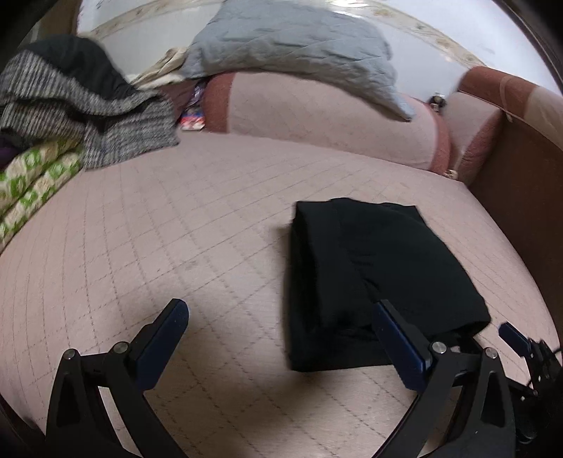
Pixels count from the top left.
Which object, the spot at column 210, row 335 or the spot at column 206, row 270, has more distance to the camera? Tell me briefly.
The spot at column 206, row 270, it's more distant.
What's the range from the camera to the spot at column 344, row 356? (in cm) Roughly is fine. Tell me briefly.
Estimated at 14 centimeters.
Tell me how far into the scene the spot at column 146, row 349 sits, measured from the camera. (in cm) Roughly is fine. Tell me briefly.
Roughly 6 centimeters.
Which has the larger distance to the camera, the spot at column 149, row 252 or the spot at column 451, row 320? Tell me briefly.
My answer is the spot at column 149, row 252.
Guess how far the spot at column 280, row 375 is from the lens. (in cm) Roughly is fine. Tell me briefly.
I'd say 13 centimeters.
